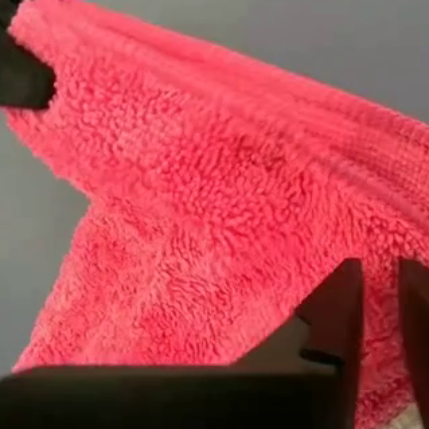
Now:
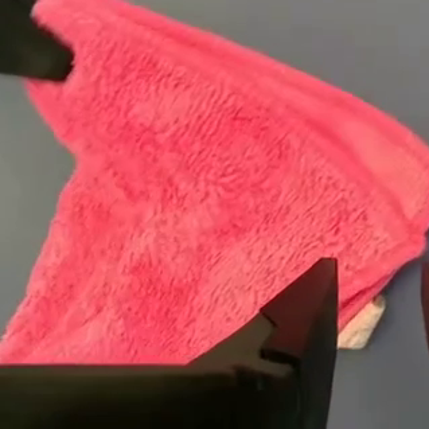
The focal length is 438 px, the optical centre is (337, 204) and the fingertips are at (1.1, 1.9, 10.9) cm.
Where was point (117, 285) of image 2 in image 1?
[126, 340]
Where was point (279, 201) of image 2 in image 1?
[310, 245]
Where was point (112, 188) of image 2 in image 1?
[125, 227]
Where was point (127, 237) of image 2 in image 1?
[141, 279]
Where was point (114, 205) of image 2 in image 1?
[129, 243]
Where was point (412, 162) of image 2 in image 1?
out of view
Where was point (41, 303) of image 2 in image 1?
[44, 353]
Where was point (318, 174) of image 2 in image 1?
[356, 212]
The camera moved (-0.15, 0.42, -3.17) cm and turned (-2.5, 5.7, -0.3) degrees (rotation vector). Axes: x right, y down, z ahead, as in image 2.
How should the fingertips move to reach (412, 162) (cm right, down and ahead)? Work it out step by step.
Match in image 1: out of view, so can't triangulate
Depth by eye ~ 15.0 cm
Right of the camera = (x - centre x) * depth / focal length = (412 - 337) * 15.0 / 438 = 2.6 cm
Down from the camera = (y - centre y) * depth / focal length = (162 - 204) * 15.0 / 438 = -1.4 cm
From the fingertips = (right, down, depth) - fingertips = (2.6, -1.4, 15.0) - (1.1, 1.9, 10.9) = (1.5, -3.3, 4.1) cm
Between the fingers? no
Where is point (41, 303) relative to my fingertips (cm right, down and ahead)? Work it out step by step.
Match in image 1: (44, 353)
Lens distortion: small
Corrected for the turn = (44, 353) rotated by (2.5, -5.7, 0.3) degrees = (-20, 341)
Shift in x = -20 - 41 = -61 px
Pixels from centre = -20 - 337 = -357 px
Depth = (focal length * move right - pixels from centre * move ahead) / shift = (438 * (-0.15) - (-357) * (-3.17)) / (-61) = (-65.7 - 1131.69) / (-61) = -1197.39 / (-61) = 19.6 cm
Right of the camera ~ -13.4 cm
Down from the camera ~ 4.5 cm
From the fingertips = (right, down, depth) - fingertips = (-13.4, 4.5, 19.6) - (1.1, 1.9, 10.9) = (-14.5, 2.6, 8.7) cm
Between the fingers? no
